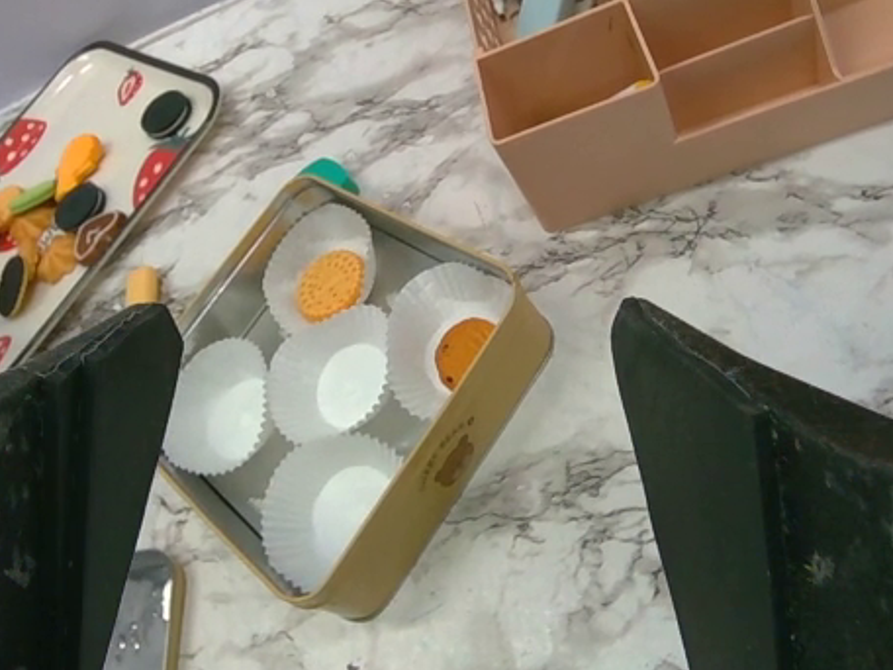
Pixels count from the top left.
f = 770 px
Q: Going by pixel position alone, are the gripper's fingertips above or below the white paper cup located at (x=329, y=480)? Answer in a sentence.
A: The gripper's fingertips appear above the white paper cup located at (x=329, y=480) in the shot.
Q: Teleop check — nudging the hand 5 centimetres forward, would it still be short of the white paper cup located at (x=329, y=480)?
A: Yes.
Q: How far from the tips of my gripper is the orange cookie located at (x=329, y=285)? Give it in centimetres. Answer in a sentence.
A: The gap between the jaw tips and the orange cookie located at (x=329, y=285) is about 31.9 centimetres.
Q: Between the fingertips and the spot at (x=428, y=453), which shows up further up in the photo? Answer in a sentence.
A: In the photo, the fingertips appear further up.
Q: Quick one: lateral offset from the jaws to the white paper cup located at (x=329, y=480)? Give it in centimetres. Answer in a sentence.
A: To be in line with the white paper cup located at (x=329, y=480), the fingertips should slide 4.0 centimetres to the left.
